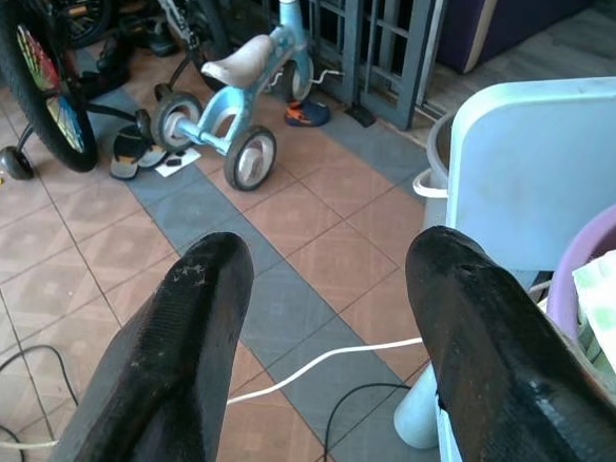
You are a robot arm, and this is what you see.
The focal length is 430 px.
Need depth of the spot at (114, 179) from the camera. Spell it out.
four feet
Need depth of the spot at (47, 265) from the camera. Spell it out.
three feet
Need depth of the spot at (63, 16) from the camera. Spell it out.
four feet
